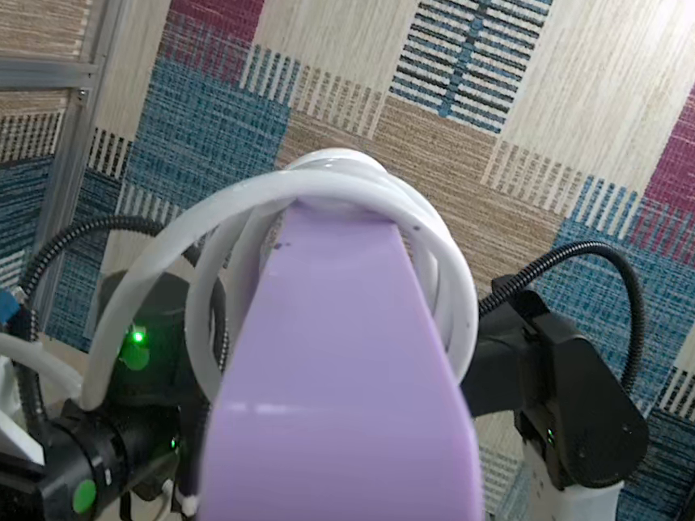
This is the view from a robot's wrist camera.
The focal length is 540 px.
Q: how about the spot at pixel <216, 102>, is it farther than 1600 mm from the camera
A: no
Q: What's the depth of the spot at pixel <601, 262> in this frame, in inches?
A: 29.6 in
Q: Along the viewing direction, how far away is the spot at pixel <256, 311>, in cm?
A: 9.8 cm
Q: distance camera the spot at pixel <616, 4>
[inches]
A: 25.7 in
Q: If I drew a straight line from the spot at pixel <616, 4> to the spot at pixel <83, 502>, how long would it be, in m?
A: 0.725 m
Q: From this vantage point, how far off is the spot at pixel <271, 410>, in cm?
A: 7.6 cm
